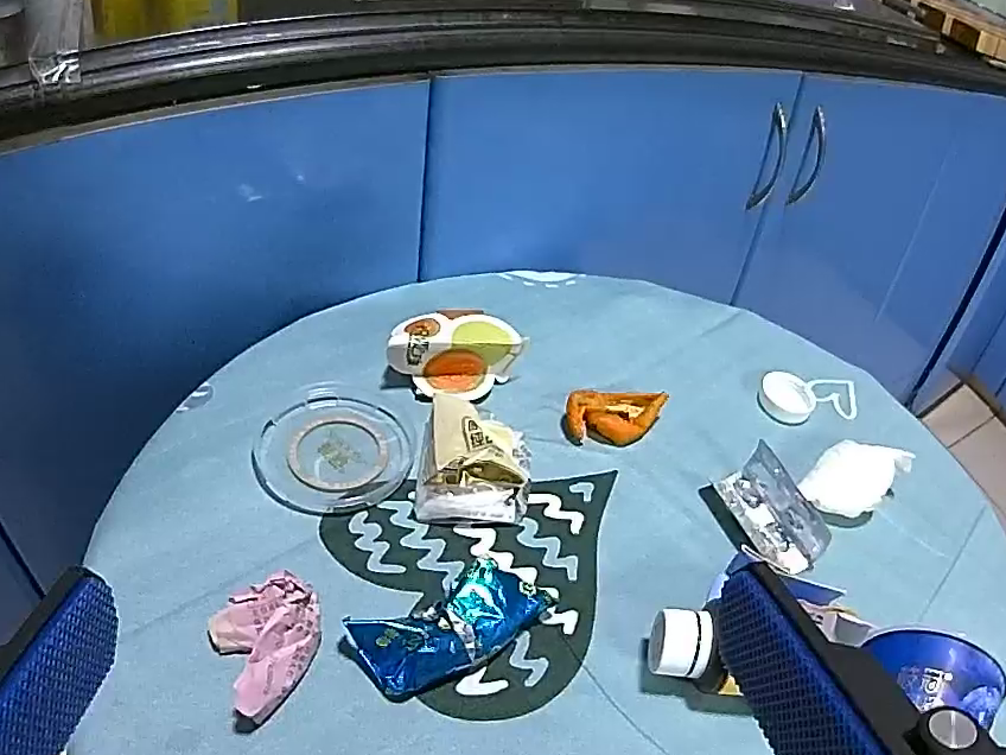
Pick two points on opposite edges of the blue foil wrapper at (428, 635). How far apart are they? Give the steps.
True size ≈ 8.4 cm
Edges: (362, 665), (535, 587)
Size in pixels = √((535 - 362)² + (665 - 587)²) = 190 px
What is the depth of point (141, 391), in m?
0.502
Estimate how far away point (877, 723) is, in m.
0.067
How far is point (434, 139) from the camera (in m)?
0.468
